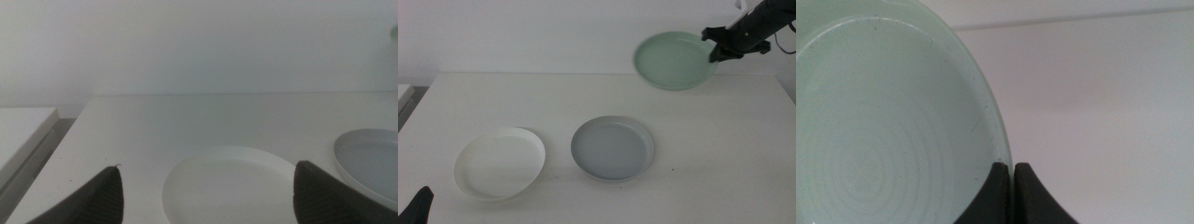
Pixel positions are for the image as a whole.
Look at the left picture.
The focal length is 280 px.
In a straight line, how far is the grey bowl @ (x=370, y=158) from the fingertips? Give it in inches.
roughly 16.1 inches
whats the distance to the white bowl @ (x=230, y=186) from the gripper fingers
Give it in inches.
roughly 10.7 inches
